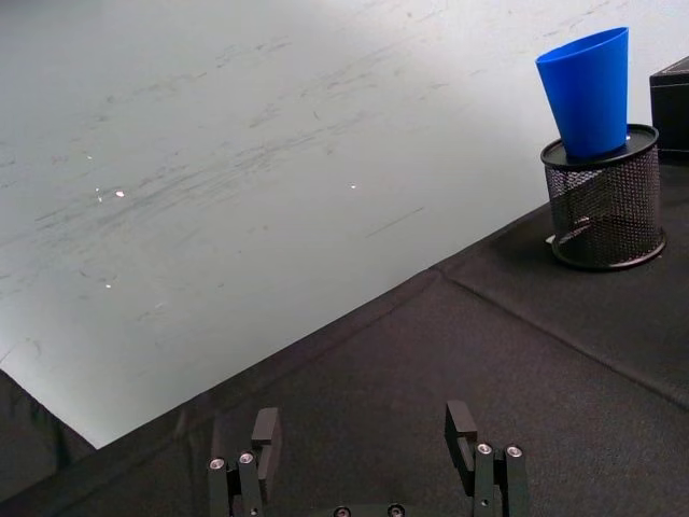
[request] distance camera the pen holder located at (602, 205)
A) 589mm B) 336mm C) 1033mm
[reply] B) 336mm
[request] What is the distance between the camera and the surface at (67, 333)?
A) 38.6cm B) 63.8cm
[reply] B) 63.8cm
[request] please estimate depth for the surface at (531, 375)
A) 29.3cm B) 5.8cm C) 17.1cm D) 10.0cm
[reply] A) 29.3cm
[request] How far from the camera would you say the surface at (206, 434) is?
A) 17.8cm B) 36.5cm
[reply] B) 36.5cm
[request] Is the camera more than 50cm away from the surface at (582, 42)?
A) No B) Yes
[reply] A) No
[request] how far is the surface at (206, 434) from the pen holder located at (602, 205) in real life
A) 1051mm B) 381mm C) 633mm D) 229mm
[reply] B) 381mm
